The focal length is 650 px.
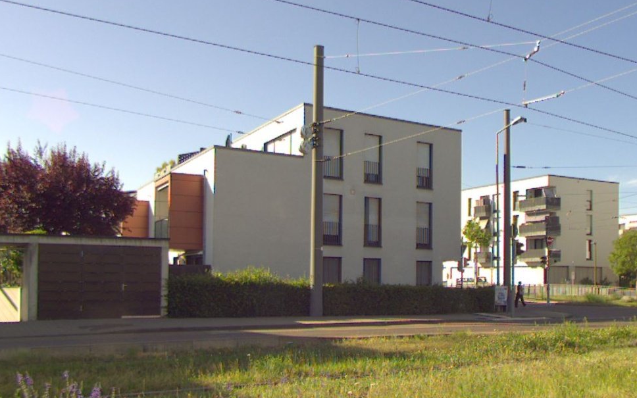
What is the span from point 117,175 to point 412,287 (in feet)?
44.9

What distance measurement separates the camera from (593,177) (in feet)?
259

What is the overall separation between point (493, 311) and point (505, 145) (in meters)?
10.4

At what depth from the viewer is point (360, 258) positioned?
30613mm

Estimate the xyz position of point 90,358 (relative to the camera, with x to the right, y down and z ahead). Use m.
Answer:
(-3.78, 2.53, 10.59)

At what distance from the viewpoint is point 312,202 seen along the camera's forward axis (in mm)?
24669

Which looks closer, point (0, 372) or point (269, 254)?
point (0, 372)

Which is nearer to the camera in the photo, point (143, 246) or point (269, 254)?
point (143, 246)

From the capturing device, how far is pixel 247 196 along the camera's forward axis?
2781 centimetres

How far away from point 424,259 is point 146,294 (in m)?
15.8

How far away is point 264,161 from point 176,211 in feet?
13.9

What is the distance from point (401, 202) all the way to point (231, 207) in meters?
9.10

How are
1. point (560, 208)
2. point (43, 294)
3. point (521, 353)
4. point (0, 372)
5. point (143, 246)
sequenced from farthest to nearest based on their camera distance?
point (560, 208)
point (143, 246)
point (43, 294)
point (521, 353)
point (0, 372)

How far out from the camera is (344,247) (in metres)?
30.2

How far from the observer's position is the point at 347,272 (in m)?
30.1

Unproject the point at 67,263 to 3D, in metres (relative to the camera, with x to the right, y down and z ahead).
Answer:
(-7.98, 1.98, 20.62)

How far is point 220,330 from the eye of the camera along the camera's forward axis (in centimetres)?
1636

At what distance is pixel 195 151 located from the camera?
29193 millimetres

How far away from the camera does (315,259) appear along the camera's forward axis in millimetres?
24430

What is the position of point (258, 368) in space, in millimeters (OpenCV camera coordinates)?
(-895, 2440, 9528)

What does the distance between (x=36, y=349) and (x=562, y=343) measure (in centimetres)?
1019

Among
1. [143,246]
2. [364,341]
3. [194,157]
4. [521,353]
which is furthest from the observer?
[194,157]

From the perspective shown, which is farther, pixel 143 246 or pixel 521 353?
pixel 143 246
